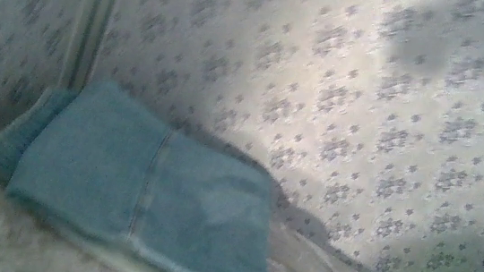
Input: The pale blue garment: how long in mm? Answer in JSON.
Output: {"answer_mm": 381}
